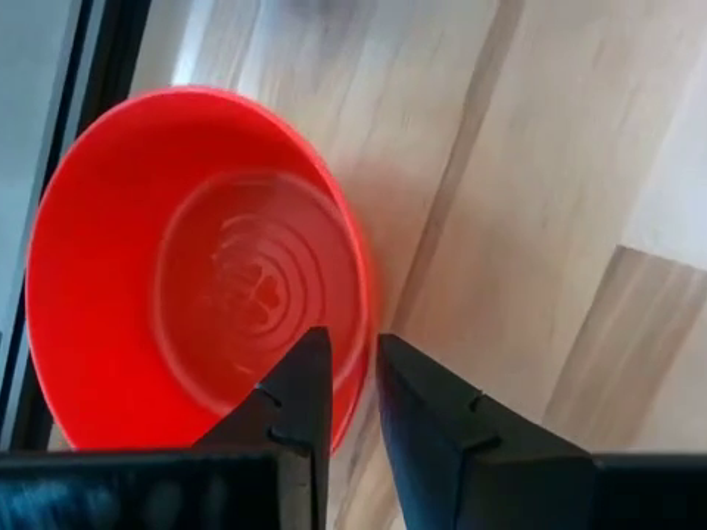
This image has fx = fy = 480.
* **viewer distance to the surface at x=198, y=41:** 17.6 centimeters.
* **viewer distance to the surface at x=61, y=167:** 13.6 centimeters.
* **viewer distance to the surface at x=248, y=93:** 16.9 centimeters.
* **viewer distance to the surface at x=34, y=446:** 21.2 centimeters.
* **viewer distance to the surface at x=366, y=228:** 15.4 centimeters.
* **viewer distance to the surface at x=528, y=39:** 13.5 centimeters.
